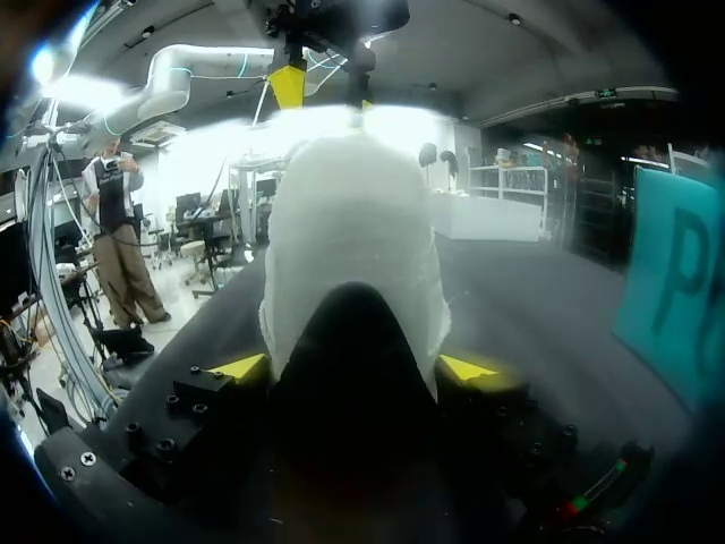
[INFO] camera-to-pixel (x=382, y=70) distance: 3.23 meters
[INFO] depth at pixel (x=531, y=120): 2.81 meters
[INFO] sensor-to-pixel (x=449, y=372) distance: 0.09 meters
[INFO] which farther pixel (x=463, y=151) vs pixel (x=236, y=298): Pixel (x=463, y=151)
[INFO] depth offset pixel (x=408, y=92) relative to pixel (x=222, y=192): 1.85 meters
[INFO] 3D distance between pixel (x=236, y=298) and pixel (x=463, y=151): 5.65 meters
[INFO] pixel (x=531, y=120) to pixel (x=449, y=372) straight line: 5.13 meters
